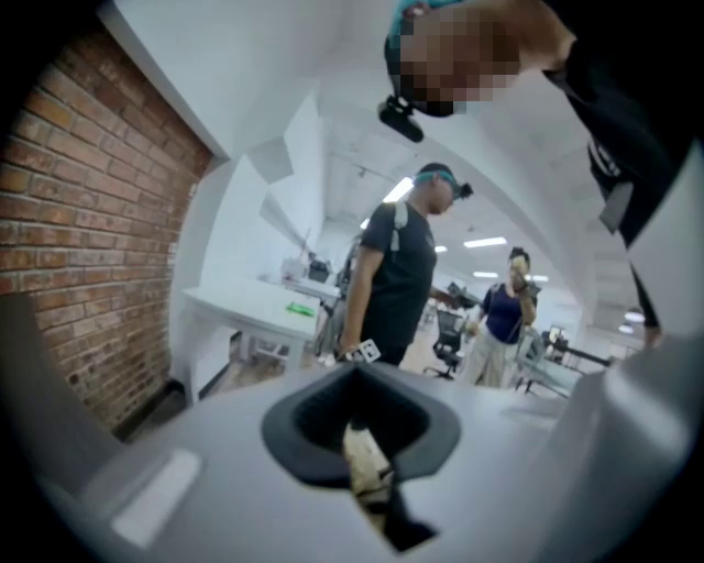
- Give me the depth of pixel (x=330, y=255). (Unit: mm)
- Approximately 5160 millimeters.
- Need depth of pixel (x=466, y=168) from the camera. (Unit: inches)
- 40 inches from the camera.
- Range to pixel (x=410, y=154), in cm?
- Roughly 203 centimeters from the viewpoint.
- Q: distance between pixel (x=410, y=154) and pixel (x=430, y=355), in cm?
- About 347 centimeters, straight-line.
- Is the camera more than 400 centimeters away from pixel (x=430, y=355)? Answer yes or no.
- No
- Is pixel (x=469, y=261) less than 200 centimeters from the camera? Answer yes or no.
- No
